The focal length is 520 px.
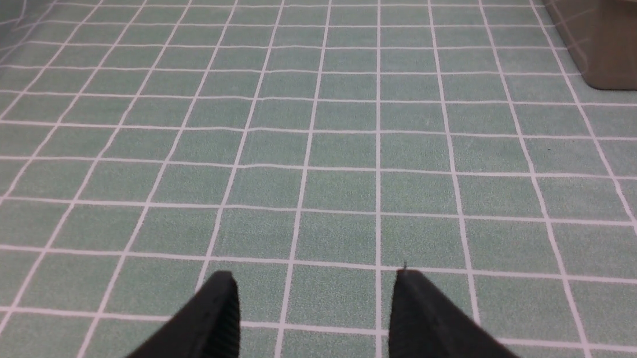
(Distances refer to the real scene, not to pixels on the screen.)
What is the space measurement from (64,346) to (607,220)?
0.30 metres

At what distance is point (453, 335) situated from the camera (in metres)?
0.09

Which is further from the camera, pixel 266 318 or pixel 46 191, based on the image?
pixel 46 191

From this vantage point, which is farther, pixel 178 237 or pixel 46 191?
pixel 46 191

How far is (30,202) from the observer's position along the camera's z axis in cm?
32.3

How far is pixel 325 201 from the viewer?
31.9 cm

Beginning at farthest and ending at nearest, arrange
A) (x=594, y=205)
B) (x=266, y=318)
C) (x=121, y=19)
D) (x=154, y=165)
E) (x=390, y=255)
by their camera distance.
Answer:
(x=121, y=19) > (x=154, y=165) > (x=594, y=205) > (x=390, y=255) > (x=266, y=318)

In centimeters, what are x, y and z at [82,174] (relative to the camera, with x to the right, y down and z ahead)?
(-15.5, -0.3, 34.1)

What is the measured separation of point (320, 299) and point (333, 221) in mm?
53

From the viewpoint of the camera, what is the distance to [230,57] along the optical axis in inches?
17.45

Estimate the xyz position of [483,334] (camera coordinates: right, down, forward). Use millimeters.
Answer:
(28, 26, 89)

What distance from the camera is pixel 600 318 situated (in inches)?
10.15

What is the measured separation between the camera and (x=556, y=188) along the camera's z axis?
0.32 metres

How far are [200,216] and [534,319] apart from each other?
0.620 ft

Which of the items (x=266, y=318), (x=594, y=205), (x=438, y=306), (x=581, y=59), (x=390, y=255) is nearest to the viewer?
(x=438, y=306)

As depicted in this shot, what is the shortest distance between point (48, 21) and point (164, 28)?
0.384 feet

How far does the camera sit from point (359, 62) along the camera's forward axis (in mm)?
432

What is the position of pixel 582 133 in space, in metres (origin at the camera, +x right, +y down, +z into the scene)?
(0.177, -0.031, 0.358)

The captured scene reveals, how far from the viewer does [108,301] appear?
271mm

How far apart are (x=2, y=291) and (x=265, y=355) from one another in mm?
149

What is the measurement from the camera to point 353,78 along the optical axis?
0.41 metres

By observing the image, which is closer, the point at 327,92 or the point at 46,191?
the point at 46,191

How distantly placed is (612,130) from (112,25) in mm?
427
